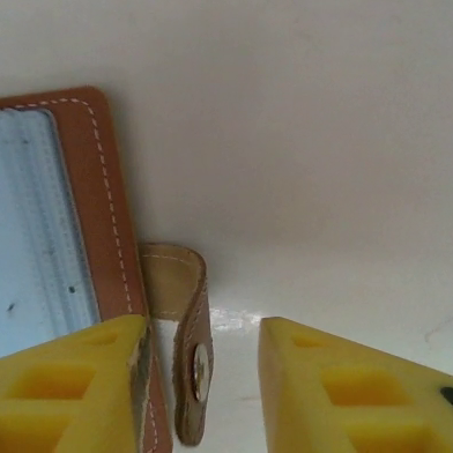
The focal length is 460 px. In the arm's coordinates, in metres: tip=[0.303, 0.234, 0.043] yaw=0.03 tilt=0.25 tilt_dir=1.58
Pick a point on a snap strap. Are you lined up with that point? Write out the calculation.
Snap strap: pixel (178, 287)
Where the gripper would land: (205, 320)
Offset right in the picture ≈ -0.007 m
Offset up in the picture ≈ -0.001 m
Picture right, in the arm's axes = (cos(yaw), sin(yaw)) = (cos(0.03), sin(0.03)) = (1.000, 0.030)
Picture up, in the arm's axes = (-sin(yaw), cos(yaw)) = (-0.030, 1.000)
Move = offset right × picture right + offset up × picture up = -0.007 × (1.000, 0.030) + (-0.001) × (-0.030, 1.000) = (-0.007, -0.001) m
Target = tip + move = (0.303, 0.234) + (-0.007, -0.001) = (0.296, 0.233) m
Distance to move = √((-0.007)² + (-0.001)²) = 0.007 m
Lined up (within 0.02 m)? 0.007 < 0.02, so yes
